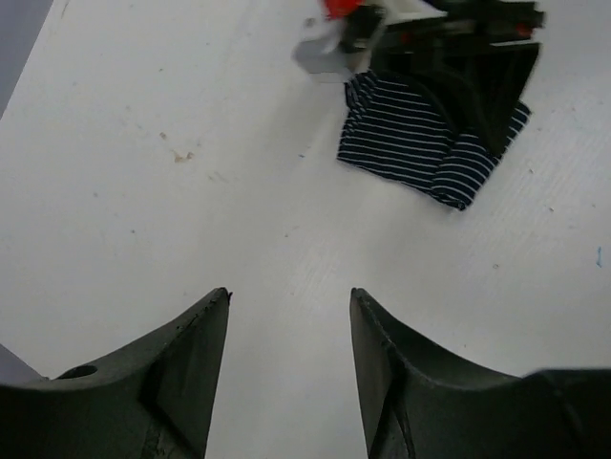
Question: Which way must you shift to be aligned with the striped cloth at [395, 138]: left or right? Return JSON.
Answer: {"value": "right"}

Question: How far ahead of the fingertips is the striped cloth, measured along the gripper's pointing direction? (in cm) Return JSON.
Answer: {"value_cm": 20.7}

